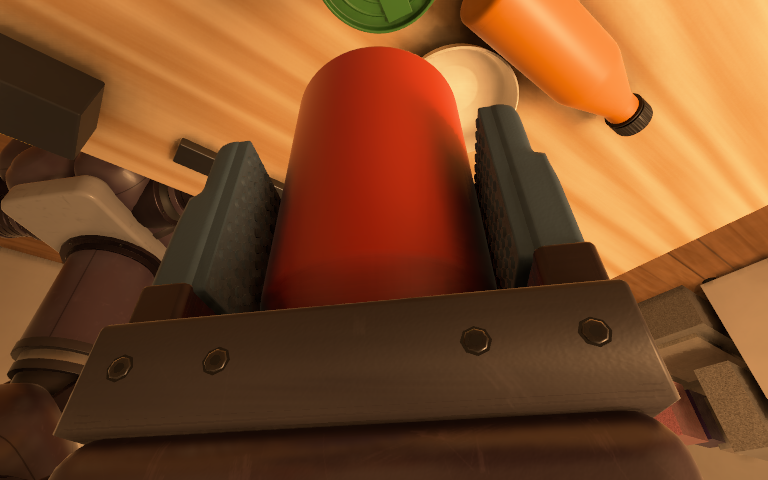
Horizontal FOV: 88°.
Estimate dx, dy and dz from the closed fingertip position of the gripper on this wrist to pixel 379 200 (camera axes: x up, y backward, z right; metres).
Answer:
(-0.013, 0.034, 0.003)

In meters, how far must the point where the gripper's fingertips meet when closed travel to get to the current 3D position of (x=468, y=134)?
0.29

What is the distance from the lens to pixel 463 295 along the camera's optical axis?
0.07m

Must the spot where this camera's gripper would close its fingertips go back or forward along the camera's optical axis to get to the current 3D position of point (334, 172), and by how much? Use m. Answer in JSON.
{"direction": "back", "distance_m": 0.024}

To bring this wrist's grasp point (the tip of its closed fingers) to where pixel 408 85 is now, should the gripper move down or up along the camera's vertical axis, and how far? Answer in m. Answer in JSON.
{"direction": "up", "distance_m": 0.028}

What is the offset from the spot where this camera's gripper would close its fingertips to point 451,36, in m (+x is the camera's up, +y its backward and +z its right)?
(0.152, -0.212, 0.062)

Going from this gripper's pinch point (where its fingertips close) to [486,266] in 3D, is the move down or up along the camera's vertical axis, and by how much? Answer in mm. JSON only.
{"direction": "down", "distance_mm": 29}

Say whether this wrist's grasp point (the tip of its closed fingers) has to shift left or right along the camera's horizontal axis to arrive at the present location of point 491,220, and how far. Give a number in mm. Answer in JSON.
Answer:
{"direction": "right", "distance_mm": 32}

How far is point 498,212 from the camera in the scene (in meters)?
0.09

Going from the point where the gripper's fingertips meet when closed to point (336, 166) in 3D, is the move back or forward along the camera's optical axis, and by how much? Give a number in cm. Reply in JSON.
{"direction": "back", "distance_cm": 2.3}

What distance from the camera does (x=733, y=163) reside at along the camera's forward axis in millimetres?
458

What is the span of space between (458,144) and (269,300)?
0.07 meters

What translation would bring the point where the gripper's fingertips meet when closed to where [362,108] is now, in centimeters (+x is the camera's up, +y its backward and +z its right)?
(1.7, 1.0, -0.3)

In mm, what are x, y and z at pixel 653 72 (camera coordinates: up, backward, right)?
(155, -369, 249)

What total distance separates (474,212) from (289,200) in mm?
52

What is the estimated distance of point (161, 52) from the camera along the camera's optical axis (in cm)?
34.8

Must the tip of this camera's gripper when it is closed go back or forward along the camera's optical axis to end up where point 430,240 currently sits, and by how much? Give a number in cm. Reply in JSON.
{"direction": "back", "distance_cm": 3.9}

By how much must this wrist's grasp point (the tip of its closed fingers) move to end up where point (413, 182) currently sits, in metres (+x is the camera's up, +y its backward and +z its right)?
(-0.007, 0.028, 0.011)

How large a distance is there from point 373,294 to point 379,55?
9.3cm

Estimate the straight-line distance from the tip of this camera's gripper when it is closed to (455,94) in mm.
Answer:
282
